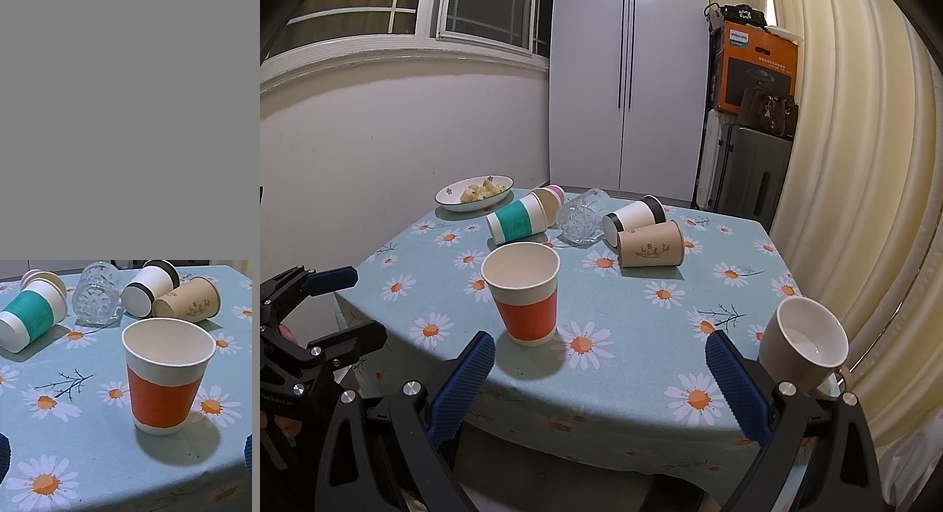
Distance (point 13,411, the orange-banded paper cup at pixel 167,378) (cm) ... 17
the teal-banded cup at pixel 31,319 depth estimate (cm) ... 35
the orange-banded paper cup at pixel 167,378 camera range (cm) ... 22
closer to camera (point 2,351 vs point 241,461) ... point 241,461
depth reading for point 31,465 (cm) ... 24
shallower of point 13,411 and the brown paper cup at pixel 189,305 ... point 13,411
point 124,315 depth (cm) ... 45
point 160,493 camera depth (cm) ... 23
